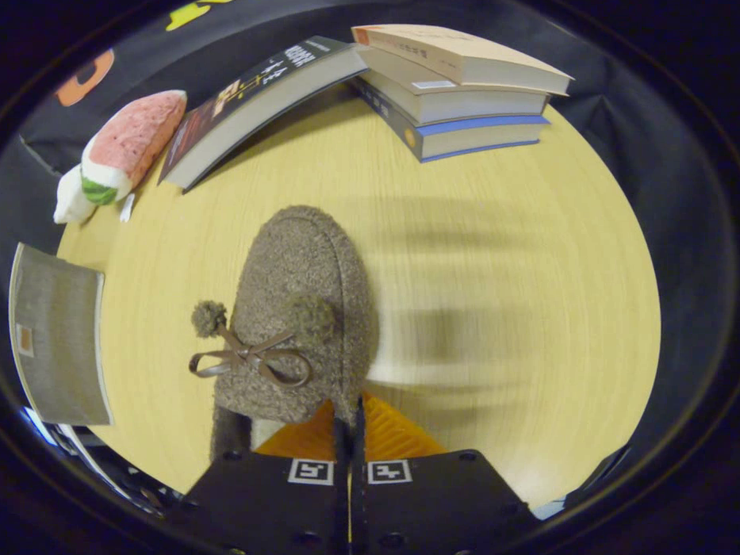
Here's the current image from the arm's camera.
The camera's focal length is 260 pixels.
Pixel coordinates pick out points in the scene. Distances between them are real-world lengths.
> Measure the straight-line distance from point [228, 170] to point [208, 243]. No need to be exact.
4 in
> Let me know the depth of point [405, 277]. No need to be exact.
7 in
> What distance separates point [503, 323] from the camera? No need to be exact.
6 in
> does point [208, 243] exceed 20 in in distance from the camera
no
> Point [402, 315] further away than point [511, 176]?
no
